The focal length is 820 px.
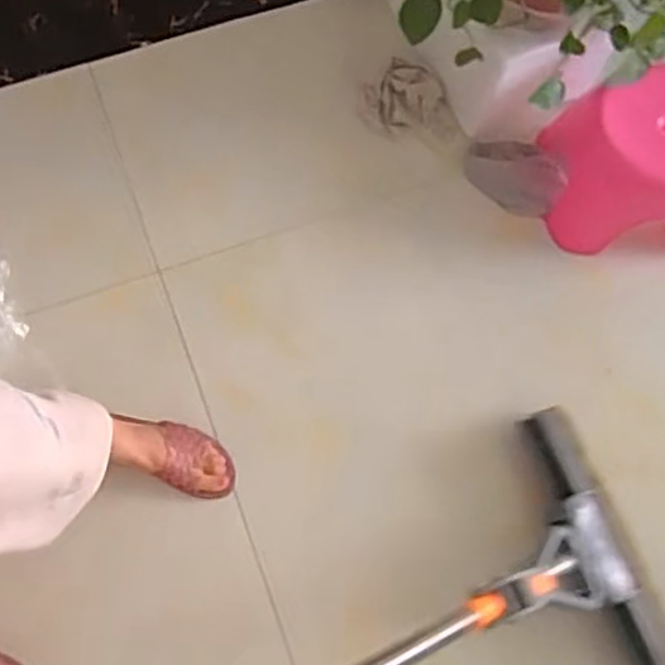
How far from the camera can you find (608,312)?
1.26 metres

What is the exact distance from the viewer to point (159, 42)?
53.35 inches

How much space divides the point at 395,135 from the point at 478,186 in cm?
16.1

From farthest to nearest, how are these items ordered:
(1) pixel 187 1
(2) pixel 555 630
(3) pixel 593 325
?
(1) pixel 187 1 > (3) pixel 593 325 > (2) pixel 555 630

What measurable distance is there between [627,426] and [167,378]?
0.65m

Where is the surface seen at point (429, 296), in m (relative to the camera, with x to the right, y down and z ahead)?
(0.141, -0.058, 1.252)

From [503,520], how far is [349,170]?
598 mm

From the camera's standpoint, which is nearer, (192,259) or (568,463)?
(568,463)

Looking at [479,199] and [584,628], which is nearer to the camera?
[584,628]

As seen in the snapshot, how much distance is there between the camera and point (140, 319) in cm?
121.8

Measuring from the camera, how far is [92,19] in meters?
1.37

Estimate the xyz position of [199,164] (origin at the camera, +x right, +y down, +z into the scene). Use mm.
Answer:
(-220, -276, 1311)

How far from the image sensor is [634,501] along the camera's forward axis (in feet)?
3.83

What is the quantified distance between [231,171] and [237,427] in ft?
1.40

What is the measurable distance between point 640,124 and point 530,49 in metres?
0.19

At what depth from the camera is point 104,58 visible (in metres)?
1.33

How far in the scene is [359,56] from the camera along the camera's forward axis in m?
1.35

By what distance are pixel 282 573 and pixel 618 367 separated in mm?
564

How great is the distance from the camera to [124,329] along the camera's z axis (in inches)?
47.47

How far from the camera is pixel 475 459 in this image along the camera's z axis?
1.13m

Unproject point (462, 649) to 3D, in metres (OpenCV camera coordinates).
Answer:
(0.154, 0.384, 1.043)

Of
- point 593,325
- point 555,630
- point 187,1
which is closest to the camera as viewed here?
point 555,630

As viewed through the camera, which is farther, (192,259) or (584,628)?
(192,259)
